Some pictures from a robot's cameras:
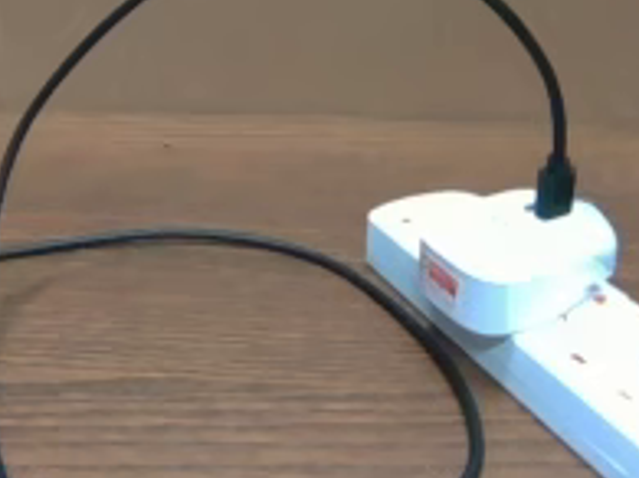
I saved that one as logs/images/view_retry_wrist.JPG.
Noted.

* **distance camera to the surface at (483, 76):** 63.0 cm.
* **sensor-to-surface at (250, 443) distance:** 38.2 cm.
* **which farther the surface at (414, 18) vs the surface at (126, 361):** The surface at (414, 18).
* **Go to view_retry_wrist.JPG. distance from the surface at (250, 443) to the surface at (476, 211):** 12.5 cm.
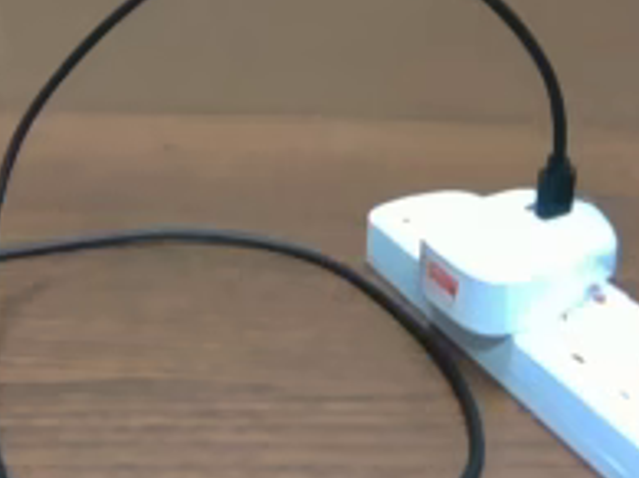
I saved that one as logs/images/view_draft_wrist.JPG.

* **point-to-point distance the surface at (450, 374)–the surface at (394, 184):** 16.2 cm.
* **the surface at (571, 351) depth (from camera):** 39.9 cm.
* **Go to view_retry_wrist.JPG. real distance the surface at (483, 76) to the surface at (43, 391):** 34.0 cm.
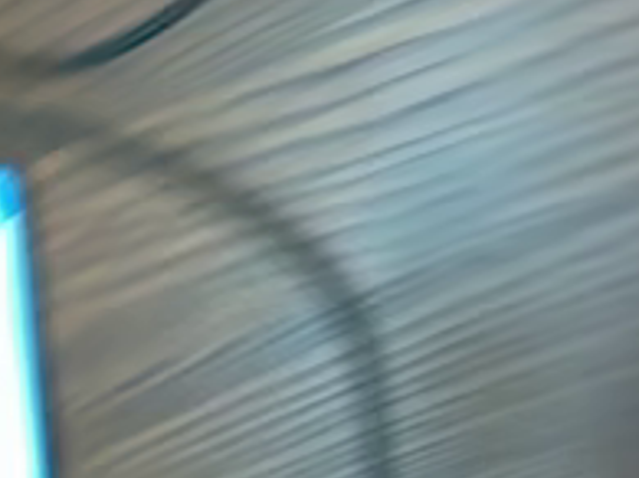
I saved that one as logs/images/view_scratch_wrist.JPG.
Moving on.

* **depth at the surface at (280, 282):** 30.9 cm.
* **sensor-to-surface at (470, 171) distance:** 29.7 cm.
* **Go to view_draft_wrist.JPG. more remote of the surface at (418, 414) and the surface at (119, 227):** The surface at (119, 227).
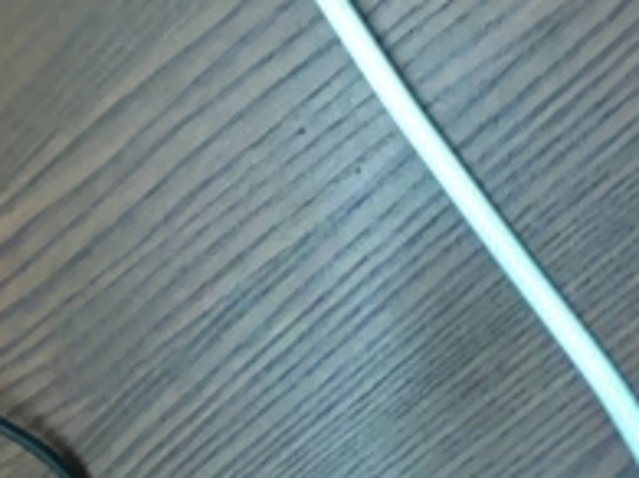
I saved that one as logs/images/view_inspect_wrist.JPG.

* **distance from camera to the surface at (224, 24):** 31.0 cm.
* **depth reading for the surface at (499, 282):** 29.5 cm.
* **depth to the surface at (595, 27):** 28.8 cm.
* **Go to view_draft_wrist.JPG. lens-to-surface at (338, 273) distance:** 48.3 cm.
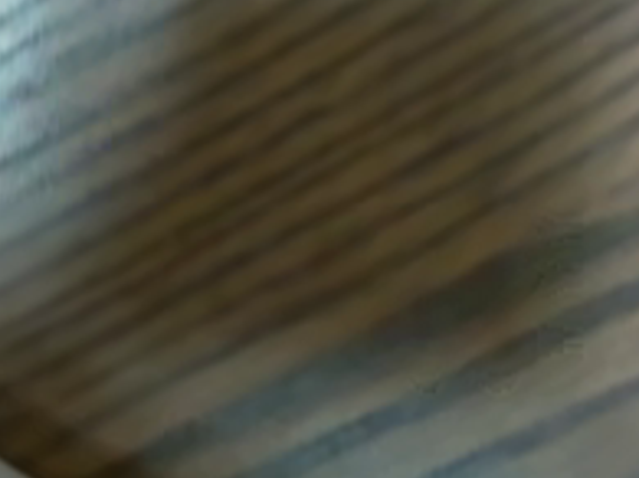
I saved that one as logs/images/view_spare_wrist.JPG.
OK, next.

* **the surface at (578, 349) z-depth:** 12.9 cm.
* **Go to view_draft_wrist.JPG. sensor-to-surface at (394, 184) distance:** 56.3 cm.
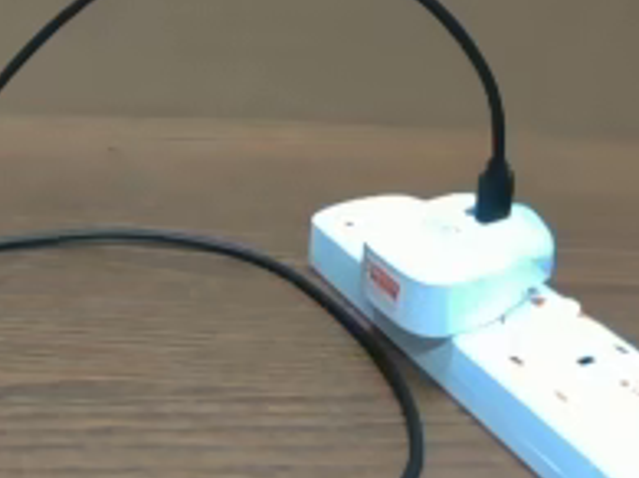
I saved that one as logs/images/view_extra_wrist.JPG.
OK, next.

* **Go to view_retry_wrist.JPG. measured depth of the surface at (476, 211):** 42.4 cm.
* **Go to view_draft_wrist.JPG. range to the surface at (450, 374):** 42.2 cm.
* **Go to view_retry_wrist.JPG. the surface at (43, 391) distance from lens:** 39.9 cm.
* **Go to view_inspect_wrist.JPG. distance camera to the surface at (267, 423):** 31.0 cm.
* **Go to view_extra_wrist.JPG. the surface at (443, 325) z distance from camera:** 40.2 cm.
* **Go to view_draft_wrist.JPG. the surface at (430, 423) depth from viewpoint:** 39.9 cm.
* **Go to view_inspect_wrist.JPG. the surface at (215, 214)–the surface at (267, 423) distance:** 6.2 cm.
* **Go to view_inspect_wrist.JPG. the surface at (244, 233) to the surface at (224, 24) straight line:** 6.2 cm.
